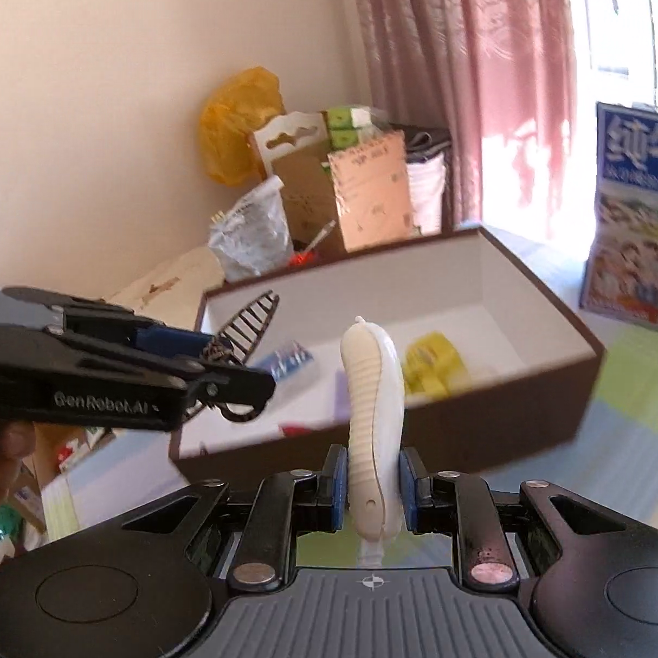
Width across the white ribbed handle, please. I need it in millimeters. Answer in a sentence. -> For the white ribbed handle, the width is 19 millimeters.
